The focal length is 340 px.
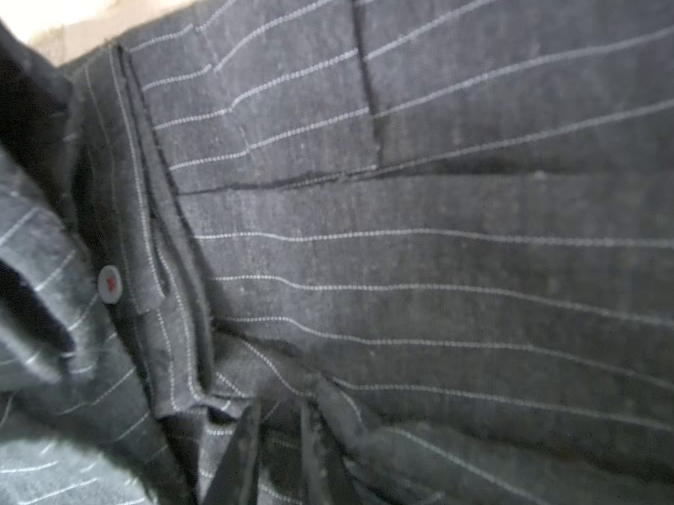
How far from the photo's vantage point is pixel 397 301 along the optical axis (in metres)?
0.09

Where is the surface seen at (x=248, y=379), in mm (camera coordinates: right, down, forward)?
(-27, 36, 101)

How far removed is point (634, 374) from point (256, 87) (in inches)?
4.27

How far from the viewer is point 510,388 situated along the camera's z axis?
8.9cm

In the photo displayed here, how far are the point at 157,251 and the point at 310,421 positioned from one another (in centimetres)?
6.7

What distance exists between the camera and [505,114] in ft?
0.27

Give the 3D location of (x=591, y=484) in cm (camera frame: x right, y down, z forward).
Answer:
(5.3, 4.7, 8.5)

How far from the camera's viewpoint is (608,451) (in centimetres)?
8.7

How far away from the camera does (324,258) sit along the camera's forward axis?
0.309ft

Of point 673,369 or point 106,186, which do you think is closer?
point 673,369

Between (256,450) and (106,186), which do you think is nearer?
(256,450)

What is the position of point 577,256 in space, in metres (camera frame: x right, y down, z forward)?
(0.051, 0.001, 0.083)

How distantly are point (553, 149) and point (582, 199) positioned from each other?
0.038ft

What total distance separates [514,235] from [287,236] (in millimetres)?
55

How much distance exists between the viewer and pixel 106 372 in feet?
0.35

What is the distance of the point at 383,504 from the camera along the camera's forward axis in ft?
0.29

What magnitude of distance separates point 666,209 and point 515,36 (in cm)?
4.4

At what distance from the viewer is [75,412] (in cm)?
10.8

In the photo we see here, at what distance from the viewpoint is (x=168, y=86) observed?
99 mm

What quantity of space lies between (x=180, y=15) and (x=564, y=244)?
0.12 m
